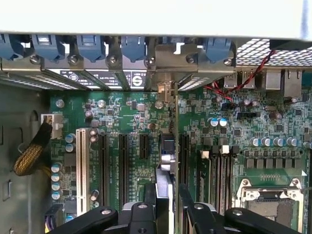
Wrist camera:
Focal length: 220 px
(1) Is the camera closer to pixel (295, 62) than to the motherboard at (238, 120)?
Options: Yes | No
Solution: Yes
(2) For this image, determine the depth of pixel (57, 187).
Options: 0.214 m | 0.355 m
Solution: 0.214 m
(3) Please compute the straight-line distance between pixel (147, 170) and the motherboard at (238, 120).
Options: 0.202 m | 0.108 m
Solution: 0.108 m
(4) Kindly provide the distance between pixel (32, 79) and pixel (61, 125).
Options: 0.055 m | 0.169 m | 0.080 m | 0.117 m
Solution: 0.080 m
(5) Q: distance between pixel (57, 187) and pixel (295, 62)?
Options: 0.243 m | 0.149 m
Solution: 0.243 m
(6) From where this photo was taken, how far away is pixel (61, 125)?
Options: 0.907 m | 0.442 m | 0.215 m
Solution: 0.215 m
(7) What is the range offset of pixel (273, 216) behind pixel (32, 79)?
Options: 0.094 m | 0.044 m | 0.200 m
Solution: 0.094 m
